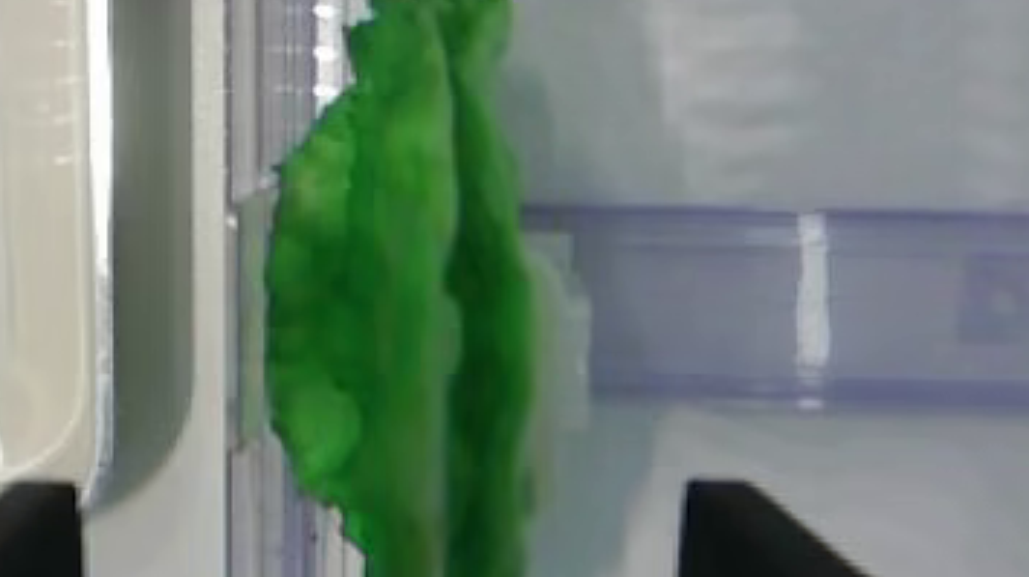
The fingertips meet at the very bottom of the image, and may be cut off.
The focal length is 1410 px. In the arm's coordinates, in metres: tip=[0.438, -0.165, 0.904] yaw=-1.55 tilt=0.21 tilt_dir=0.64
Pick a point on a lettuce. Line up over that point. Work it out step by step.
Lettuce: pixel (418, 505)
Going straight down, the gripper lands at: (380, 563)
Offset right in the picture ~ 0.004 m
Offset up in the picture ~ 0.005 m
Picture right, in the arm's axes = (cos(yaw), sin(yaw)) = (cos(-1.55), sin(-1.55)) = (0.021, -1.000)
Picture up, in the arm's axes = (-sin(yaw), cos(yaw)) = (1.000, 0.021)
Move = offset right * picture right + offset up * picture up = 0.004 * (0.021, -1.000) + 0.005 * (1.000, 0.021) = (0.005, -0.004) m
Goal = tip + move = (0.438, -0.165) + (0.005, -0.004) = (0.443, -0.169) m
Distance to move = sqrt(0.005**2 + (-0.004)**2) = 0.006 m
Lined up before moving (within 0.02 m)? 0.006 < 0.02, so yes
